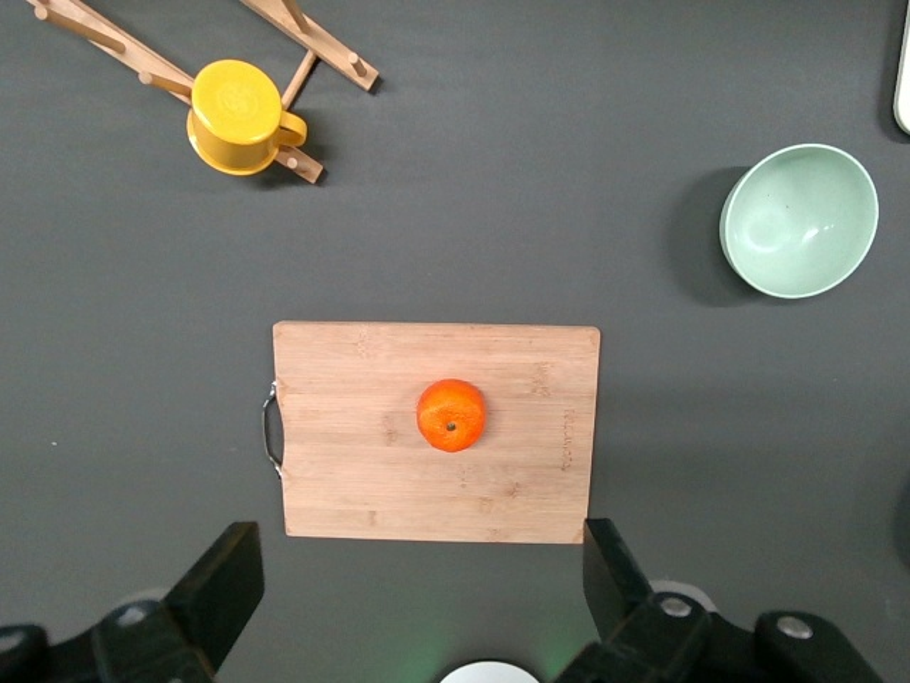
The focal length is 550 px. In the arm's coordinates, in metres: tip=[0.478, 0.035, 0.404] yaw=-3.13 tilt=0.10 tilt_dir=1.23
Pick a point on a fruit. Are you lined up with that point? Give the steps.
Fruit: at (450, 406)
Spot straight below the gripper: (462, 337)
Error right in the image ≈ -0.012 m
Error up in the image ≈ -0.056 m
Image right, in the arm's axes = (cos(yaw), sin(yaw)) = (cos(-3.13), sin(-3.13)) = (-1.000, -0.012)
Image up, in the arm's axes = (-sin(yaw), cos(yaw)) = (0.012, -1.000)
Move = error right × image right + error up × image up = -0.012 × (-1.000, -0.012) + (-0.056) × (0.012, -1.000) = (0.011, 0.056) m
Target = tip + move = (0.478, 0.035) + (0.011, 0.056) = (0.489, 0.091) m
Distance to move = √(0.011² + 0.056²) = 0.057 m
Lined up (within 0.02 m)? 0.057 ≥ 0.02, so no
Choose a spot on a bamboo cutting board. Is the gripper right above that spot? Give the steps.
Bamboo cutting board: at (361, 475)
Spot straight below the gripper: (462, 337)
Error right in the image ≈ -0.111 m
Error up in the image ≈ -0.151 m
Image right, in the arm's axes = (cos(yaw), sin(yaw)) = (cos(-3.13), sin(-3.13)) = (-1.000, -0.012)
Image up, in the arm's axes = (-sin(yaw), cos(yaw)) = (0.012, -1.000)
Move = error right × image right + error up × image up = -0.111 × (-1.000, -0.012) + (-0.151) × (0.012, -1.000) = (0.109, 0.152) m
Target = tip + move = (0.478, 0.035) + (0.109, 0.152) = (0.587, 0.187) m
Distance to move = √(0.109² + 0.152²) = 0.187 m
Lined up (within 0.02 m)? 0.187 ≥ 0.02, so no
